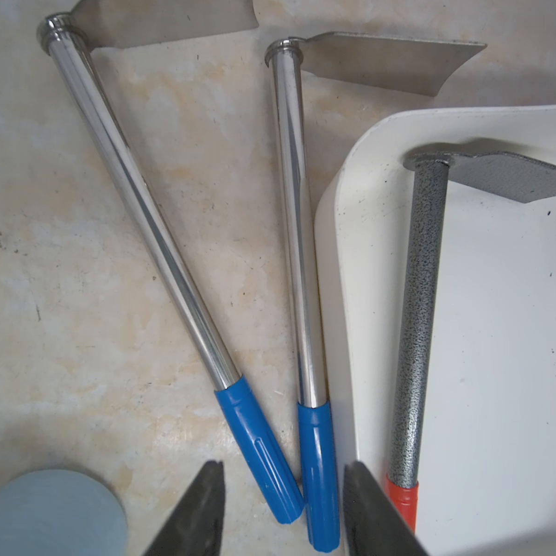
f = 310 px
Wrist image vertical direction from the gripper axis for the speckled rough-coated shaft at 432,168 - Up
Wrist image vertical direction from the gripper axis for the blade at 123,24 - Up
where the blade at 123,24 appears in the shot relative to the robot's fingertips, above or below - Above
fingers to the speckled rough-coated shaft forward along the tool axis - 152 millimeters
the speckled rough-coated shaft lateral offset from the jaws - Right by 106 millimeters
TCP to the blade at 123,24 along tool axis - 185 millimeters
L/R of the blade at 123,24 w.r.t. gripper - Left
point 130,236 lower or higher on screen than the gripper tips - Higher
